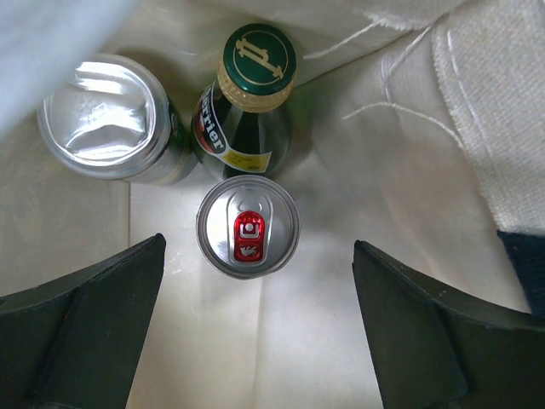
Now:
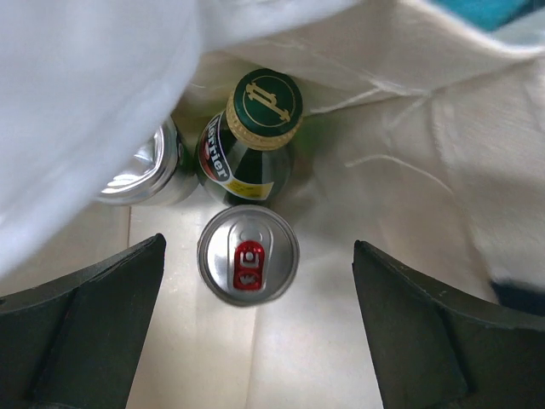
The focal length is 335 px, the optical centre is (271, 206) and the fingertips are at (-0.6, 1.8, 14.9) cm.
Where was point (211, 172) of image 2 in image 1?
[207, 145]
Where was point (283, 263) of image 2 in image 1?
[284, 234]
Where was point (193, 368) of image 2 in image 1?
[199, 347]
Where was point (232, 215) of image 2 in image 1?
[230, 186]
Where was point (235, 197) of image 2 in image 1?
[233, 170]
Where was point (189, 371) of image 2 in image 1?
[195, 350]
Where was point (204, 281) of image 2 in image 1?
[205, 255]
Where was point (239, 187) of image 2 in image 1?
[237, 159]
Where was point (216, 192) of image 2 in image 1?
[215, 169]
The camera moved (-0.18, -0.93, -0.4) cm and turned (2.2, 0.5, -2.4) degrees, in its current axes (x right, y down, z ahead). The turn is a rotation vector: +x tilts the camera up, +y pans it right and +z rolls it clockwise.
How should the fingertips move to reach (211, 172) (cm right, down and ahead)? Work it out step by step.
Same point in image 1: (207, 145)
Lens distortion: small
With the camera's turn undone = (207, 145) rotated by (-2.2, -0.5, 2.4) degrees = (207, 155)
Shift in y = 155 - 172 = -17 px
Pixels from centre = 155 - 206 = -51 px
Depth = (focal length * move down - pixels from centre * move ahead) / shift = (335 * (-0.93) - (-51) * (-0.4)) / (-17) = (-311.55 - 20.4) / (-17) = -331.95 / (-17) = 19.5 cm
Right of the camera = (x - centre x) * depth / focal length = (211 - 271) * 19.5 / 335 = -3.5 cm
Down from the camera = (y - centre y) * depth / focal length = (172 - 206) * 19.5 / 335 = -2.0 cm
From the fingertips = (right, down, depth) - fingertips = (-3.5, -2.0, 19.5) - (-0.6, 1.8, 14.9) = (-2.9, -3.8, 4.6) cm
Between the fingers? no
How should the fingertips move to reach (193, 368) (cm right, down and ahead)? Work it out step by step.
Same point in image 1: (199, 347)
Lens distortion: small
With the camera's turn undone = (199, 347) rotated by (-2.2, -0.5, 2.4) degrees = (188, 359)
Shift in y = 359 - 368 = -9 px, too small to triangulate
Depth by eye ~ 28.6 cm
Right of the camera ~ -6.7 cm
Down from the camera ~ 14.0 cm
From the fingertips = (right, down, depth) - fingertips = (-6.7, 14.0, 28.6) - (-0.6, 1.8, 14.9) = (-6.1, 12.2, 13.7) cm
Between the fingers? no
